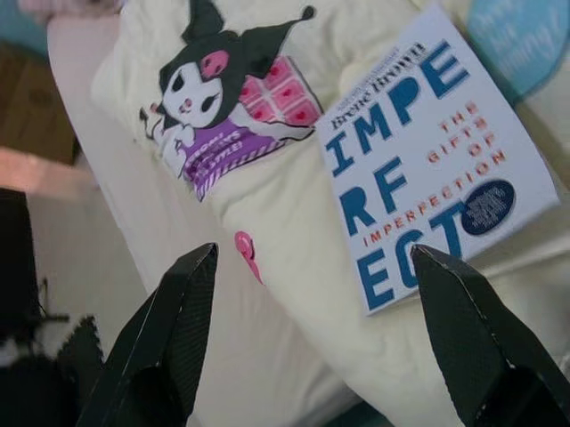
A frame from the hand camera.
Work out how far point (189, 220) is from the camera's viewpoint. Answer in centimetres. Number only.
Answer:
50.4
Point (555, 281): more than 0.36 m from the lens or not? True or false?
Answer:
false
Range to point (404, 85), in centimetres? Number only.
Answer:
26.1
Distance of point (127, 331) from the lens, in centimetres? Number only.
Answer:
7.2
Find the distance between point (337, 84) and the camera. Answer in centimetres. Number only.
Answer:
33.2
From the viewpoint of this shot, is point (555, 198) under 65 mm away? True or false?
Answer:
false
